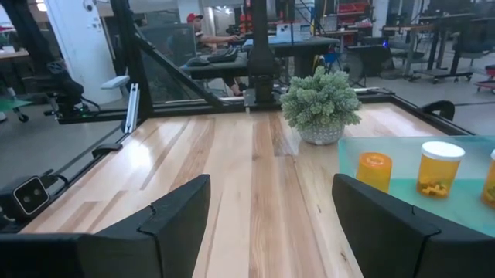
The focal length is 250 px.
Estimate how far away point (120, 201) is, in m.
0.391
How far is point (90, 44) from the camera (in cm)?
344.5
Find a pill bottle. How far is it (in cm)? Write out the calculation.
Location: (442, 154)
Endpoints: (436, 196), (444, 142)
Size in pixels = √((444 - 436)² + (196 - 142)²) = 55 px
Real size ≈ 7.5 cm
Depth = focal length × real size / size in pixels = 250 × 7.5 / 55 = 34.1 cm
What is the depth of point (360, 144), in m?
0.373
